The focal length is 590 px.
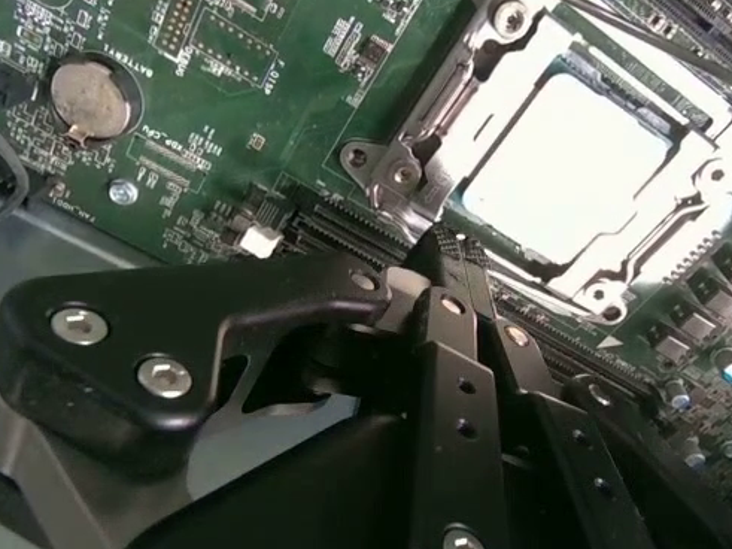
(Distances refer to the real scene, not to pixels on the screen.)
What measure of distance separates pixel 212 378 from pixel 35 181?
0.441ft

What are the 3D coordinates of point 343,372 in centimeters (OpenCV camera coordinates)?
(-0.4, 1.8, 11.0)

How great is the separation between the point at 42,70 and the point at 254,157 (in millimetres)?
58

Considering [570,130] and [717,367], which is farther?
[717,367]

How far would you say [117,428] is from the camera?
0.067 m

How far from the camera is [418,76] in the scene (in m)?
0.152

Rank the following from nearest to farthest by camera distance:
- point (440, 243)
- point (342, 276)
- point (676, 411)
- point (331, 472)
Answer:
point (331, 472) → point (342, 276) → point (440, 243) → point (676, 411)

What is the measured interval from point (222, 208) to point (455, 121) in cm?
7.3

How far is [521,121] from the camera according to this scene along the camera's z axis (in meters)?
0.148

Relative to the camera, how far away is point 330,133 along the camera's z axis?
0.163m

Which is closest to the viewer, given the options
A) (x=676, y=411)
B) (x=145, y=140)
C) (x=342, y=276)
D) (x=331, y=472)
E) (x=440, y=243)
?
(x=331, y=472)

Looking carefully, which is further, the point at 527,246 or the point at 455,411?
the point at 527,246

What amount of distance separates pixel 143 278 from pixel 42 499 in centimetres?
3.0

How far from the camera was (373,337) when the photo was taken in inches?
4.33

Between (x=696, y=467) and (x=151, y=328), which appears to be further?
(x=696, y=467)

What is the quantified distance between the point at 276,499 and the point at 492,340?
6.4 centimetres

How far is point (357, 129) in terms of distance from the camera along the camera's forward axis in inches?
6.35

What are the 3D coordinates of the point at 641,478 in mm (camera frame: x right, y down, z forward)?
(48, 35, 98)

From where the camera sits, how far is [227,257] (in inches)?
7.36

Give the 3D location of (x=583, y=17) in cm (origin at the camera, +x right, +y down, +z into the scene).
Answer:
(5.2, -6.1, 13.9)

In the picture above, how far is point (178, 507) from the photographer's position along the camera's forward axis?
6.8cm

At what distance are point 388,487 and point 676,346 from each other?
143mm

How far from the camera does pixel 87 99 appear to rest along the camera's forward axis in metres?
0.158
